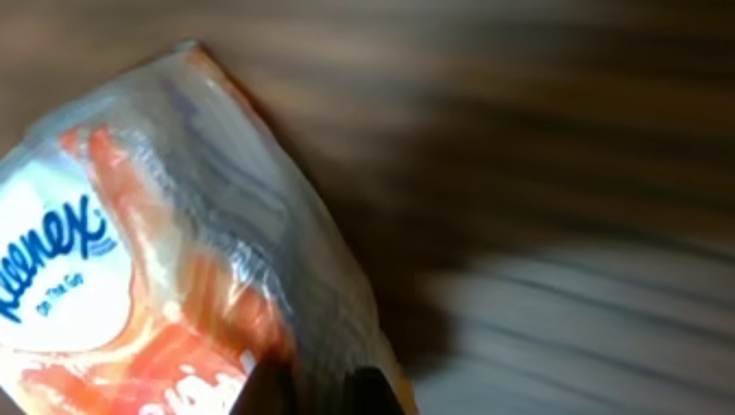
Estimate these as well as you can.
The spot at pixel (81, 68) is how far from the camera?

It's roughly 10.8 cm from the lens.

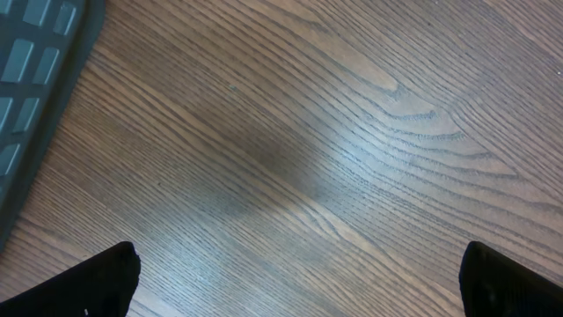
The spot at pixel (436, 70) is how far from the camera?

It's roughly 23.5 cm from the lens.

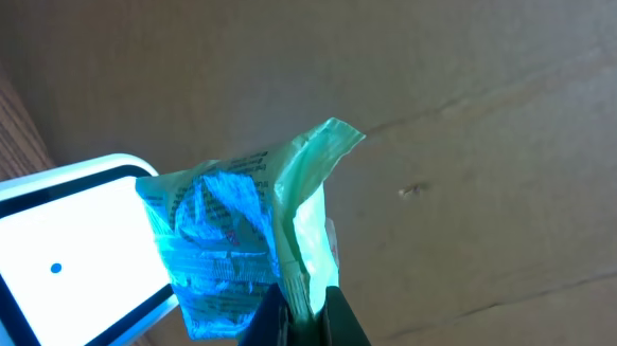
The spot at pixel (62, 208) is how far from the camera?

It's roughly 15.2 cm from the lens.

